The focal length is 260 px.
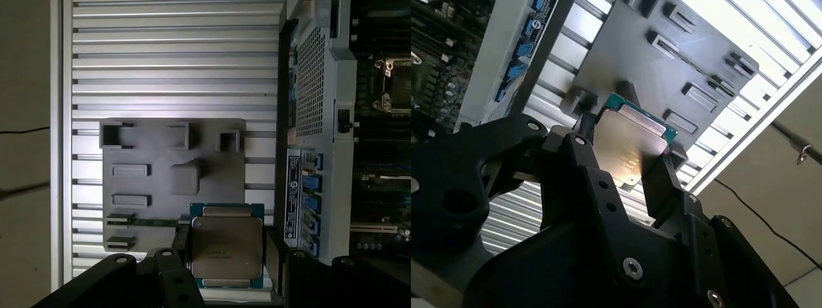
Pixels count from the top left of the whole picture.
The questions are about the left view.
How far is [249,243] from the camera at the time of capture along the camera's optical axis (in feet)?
0.505

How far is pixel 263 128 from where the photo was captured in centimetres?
38.5

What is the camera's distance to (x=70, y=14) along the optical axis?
0.405m

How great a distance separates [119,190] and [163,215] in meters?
0.078

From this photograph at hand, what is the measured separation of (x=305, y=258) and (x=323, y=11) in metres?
0.216

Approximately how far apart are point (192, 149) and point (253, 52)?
171mm

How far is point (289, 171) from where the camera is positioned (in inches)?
14.35

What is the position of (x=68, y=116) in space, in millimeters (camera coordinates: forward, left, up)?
(408, 219, 60)

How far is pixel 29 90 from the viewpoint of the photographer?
1.267 m

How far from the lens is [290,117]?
35.2 centimetres

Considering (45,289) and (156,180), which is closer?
(156,180)

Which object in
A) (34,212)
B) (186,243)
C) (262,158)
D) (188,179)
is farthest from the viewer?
(34,212)

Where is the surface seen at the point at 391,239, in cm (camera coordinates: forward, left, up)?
(35.1, -25.9, -11.9)

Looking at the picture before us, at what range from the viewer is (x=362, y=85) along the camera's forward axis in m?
0.352

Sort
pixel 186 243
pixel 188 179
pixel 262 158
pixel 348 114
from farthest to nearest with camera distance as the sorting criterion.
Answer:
pixel 262 158 → pixel 188 179 → pixel 348 114 → pixel 186 243

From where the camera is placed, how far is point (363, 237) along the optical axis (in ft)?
1.167

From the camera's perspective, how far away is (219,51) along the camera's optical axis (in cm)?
38.7

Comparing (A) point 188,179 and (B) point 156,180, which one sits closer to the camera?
(A) point 188,179

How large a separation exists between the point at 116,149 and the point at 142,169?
5.3cm

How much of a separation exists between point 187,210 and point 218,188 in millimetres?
57

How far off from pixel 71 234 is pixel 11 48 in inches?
51.50

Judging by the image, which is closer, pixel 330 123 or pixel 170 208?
pixel 330 123

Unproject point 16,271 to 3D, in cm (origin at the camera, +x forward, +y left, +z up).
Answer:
(131.8, 97.8, -60.7)
